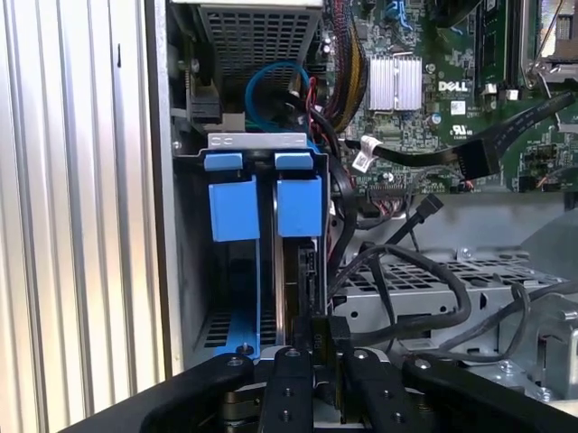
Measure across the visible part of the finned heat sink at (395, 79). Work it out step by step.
True size ≈ 4.3 cm
Opposite edges: (395, 56), (395, 110)
Size in pixels = 110 − 56 = 54 px
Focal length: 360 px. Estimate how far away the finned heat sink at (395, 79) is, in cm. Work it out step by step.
Distance = focal length × true size ÷ size in pixels = 360 × 4.3 ÷ 54 = 28.7 cm
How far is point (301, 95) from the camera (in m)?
0.235
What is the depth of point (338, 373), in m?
0.123
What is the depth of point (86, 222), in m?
0.302
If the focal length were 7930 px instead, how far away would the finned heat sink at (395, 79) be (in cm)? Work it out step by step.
Distance = focal length × true size ÷ size in pixels = 7930 × 4.3 ÷ 54 = 631.5 cm
